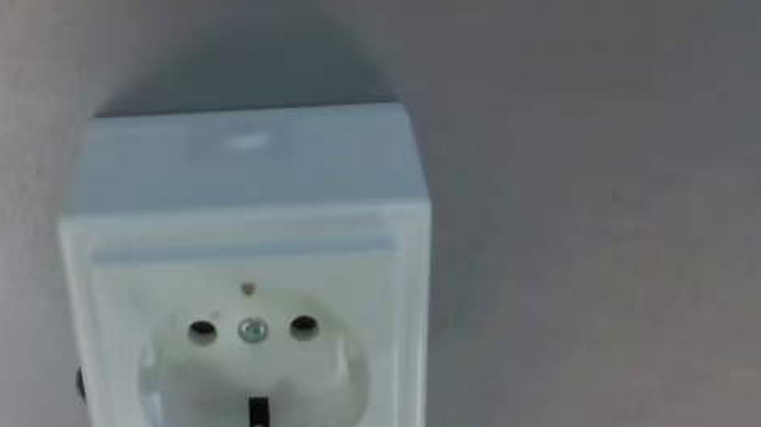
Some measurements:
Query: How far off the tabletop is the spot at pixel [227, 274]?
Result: About 5.0 centimeters
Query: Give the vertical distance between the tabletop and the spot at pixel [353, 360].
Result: About 4.4 centimeters
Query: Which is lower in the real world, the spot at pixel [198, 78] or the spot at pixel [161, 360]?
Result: The spot at pixel [198, 78]
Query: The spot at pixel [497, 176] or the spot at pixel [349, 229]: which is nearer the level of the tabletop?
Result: The spot at pixel [497, 176]
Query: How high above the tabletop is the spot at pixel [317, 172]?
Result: About 3.3 centimeters
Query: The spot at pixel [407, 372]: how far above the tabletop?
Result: About 4.8 centimeters
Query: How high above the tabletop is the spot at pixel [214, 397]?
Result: About 3.7 centimeters
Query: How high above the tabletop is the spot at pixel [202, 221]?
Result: About 4.6 centimeters
